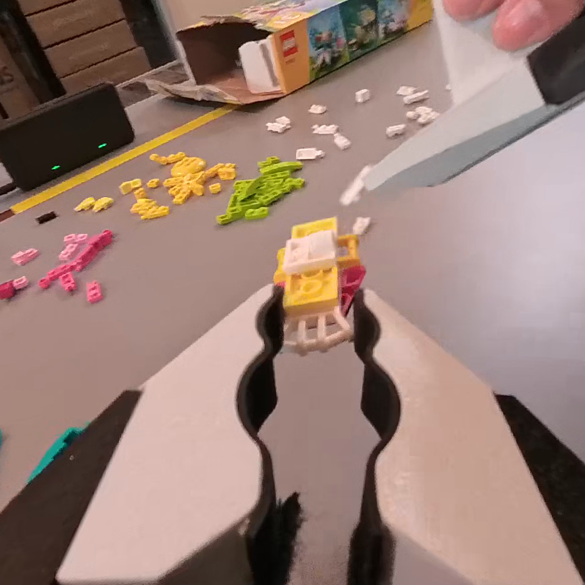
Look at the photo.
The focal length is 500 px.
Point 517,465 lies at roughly 3.0 inches from the camera.
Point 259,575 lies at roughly 6.3 inches from the camera.
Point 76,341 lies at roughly 11.6 inches from the camera.
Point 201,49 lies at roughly 25.3 inches from the camera.
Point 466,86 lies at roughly 5.9 inches from the camera.
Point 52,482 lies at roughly 3.0 inches from the camera.
